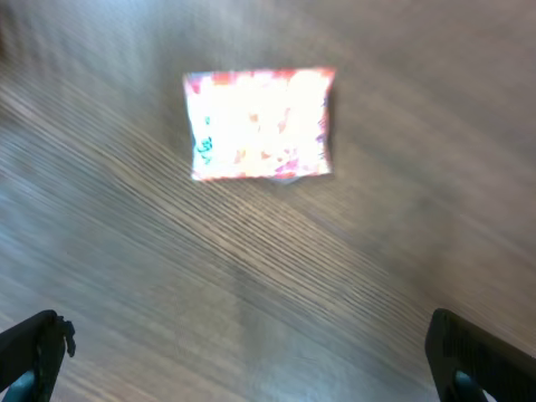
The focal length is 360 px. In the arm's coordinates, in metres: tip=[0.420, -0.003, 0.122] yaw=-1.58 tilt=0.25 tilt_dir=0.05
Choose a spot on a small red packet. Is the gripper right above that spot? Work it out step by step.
Small red packet: at (257, 109)
Spot straight below the gripper: (247, 213)
Error right in the image ≈ 0.005 m
Error up in the image ≈ 0.062 m
Image right, in the arm's axes = (cos(yaw), sin(yaw)) = (cos(-1.58), sin(-1.58)) = (-0.009, -1.000)
Image up, in the arm's axes = (-sin(yaw), cos(yaw)) = (1.000, -0.009)
Move = error right × image right + error up × image up = 0.005 × (-0.009, -1.000) + 0.062 × (1.000, -0.009) = (0.062, -0.006) m
Target = tip + move = (0.420, -0.003) + (0.062, -0.006) = (0.482, -0.009) m
Distance to move = √(0.062² + (-0.006)²) = 0.062 m
Lined up (within 0.02 m)? 0.062 ≥ 0.02, so no
